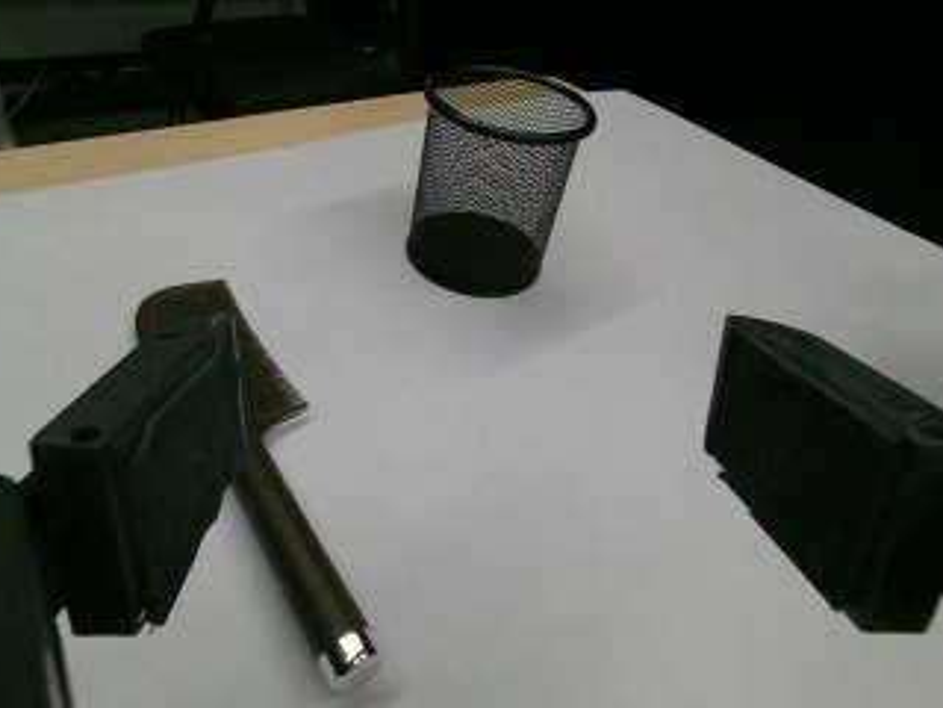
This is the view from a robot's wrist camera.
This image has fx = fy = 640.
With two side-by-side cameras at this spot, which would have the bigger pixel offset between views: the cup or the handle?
The handle.
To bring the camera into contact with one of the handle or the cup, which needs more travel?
The cup.
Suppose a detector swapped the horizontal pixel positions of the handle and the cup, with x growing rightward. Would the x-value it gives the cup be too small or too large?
Too small.
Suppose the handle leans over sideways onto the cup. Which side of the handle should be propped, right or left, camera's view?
Right.
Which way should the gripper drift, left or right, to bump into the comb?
Left.
